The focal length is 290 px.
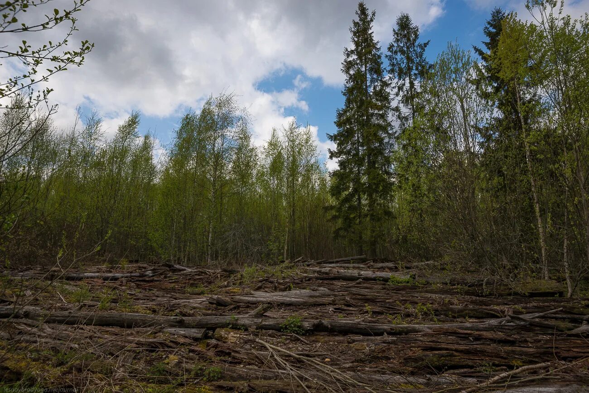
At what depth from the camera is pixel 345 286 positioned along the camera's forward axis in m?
7.85

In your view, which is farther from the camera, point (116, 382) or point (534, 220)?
point (534, 220)

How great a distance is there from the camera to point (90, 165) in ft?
62.4

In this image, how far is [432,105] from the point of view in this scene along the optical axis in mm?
10070

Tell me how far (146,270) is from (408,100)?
659 inches

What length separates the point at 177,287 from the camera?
306 inches

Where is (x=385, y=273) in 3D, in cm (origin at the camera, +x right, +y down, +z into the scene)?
(287, 244, 925)

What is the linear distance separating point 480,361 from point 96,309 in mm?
5898

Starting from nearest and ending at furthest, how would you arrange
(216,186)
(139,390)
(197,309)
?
(139,390), (197,309), (216,186)

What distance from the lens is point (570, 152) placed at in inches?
286

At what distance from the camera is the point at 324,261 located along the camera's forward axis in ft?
43.7

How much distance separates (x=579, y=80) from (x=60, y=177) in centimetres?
2513

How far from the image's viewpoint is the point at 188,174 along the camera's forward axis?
19859 mm

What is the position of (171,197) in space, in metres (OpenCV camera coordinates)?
(-8.42, 0.05, 20.06)

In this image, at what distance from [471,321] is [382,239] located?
1232cm

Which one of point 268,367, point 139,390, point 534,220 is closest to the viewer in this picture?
point 139,390

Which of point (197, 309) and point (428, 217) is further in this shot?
point (428, 217)

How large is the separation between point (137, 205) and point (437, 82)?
20.4 metres

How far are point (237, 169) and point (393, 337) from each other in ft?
54.9

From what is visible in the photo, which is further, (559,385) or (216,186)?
(216,186)

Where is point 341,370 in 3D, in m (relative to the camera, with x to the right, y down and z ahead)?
(0.56, 2.08, 3.49)

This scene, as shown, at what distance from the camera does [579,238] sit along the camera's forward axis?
8.02m

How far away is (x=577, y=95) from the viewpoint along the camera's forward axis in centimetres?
725
